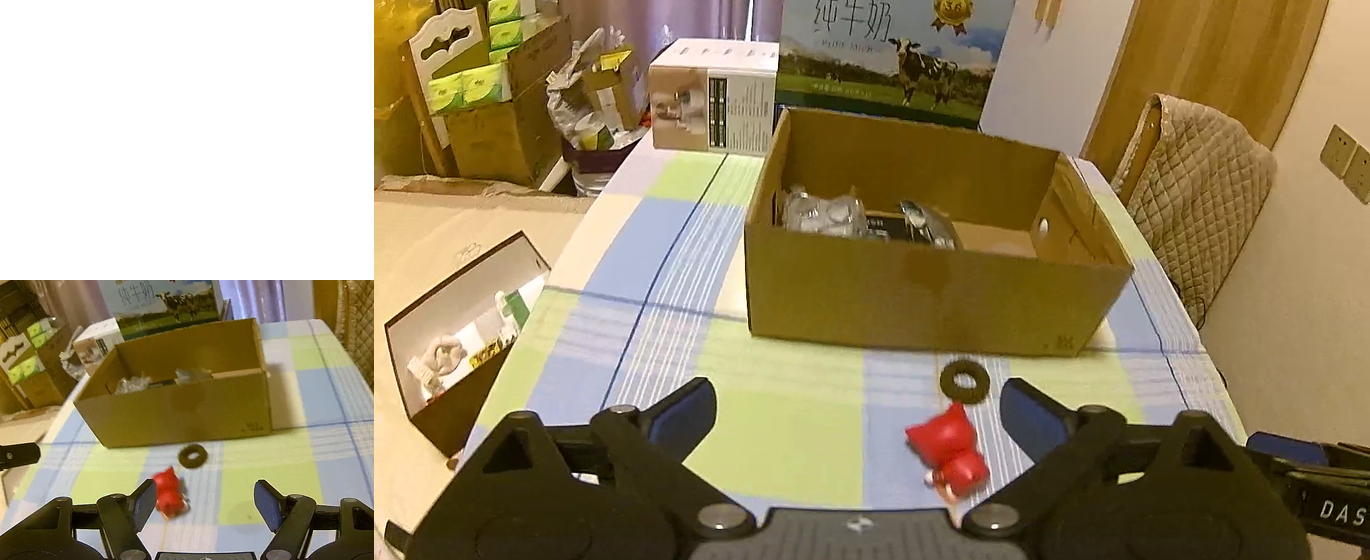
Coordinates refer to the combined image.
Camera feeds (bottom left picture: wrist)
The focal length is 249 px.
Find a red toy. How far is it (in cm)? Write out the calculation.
Position in the image: (169, 496)
Edges: (160, 471), (176, 517)
Size in the image = sqrt((176 - 160)**2 + (517 - 471)**2) = 49 px
Actual size ~ 7.2 cm
Distance from the camera = focal length * actual size / size in the image = 249 * 7.2 / 49 = 36.6 cm
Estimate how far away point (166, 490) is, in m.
0.345
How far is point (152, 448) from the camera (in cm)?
46.1
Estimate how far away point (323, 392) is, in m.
0.459
